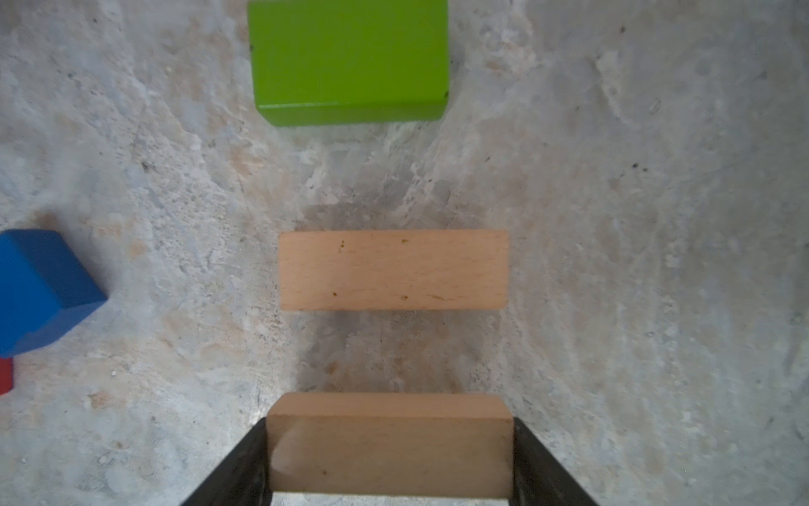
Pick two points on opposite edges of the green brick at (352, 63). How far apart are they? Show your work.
Real size ≈ 6.0 cm
Edges: (251, 63), (449, 63)
Apparent size = 449 - 251 = 198 px
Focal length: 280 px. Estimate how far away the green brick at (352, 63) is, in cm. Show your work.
Depth = focal length · real size / apparent size = 280 · 6.0 / 198 = 8.5 cm
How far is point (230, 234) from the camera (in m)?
0.106
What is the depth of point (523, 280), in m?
0.107
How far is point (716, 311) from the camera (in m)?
0.109
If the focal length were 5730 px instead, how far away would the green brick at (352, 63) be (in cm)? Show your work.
Depth = focal length · real size / apparent size = 5730 · 6.0 / 198 = 173.6 cm
